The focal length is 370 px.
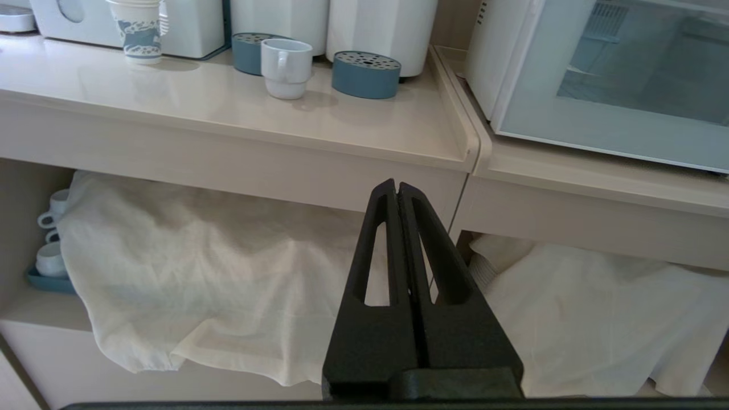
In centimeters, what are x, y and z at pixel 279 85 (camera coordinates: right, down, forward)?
(-12.6, -17.9, 54.5)

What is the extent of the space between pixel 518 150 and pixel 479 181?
3.78 inches

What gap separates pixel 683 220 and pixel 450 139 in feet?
1.084

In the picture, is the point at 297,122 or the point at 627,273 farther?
the point at 627,273

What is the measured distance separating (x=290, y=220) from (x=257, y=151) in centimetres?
29.7

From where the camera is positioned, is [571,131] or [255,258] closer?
[571,131]

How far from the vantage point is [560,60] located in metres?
0.476

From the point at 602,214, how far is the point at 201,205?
2.324ft

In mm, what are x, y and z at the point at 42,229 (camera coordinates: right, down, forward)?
(-704, 49, 804)

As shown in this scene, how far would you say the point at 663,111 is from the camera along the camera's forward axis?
50.3 centimetres

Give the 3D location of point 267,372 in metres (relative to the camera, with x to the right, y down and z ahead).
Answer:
(-0.193, 0.328, 0.730)

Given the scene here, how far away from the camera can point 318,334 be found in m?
0.744

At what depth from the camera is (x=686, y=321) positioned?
0.720 meters

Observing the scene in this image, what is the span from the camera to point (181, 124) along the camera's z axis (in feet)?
1.522

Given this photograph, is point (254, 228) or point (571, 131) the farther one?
point (254, 228)

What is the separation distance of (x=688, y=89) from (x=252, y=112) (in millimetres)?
584

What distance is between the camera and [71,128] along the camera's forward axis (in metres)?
0.478

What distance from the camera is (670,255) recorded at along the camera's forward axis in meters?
0.537

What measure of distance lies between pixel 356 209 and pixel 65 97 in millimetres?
393

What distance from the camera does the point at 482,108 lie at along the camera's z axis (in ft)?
2.059

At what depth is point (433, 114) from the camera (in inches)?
23.77
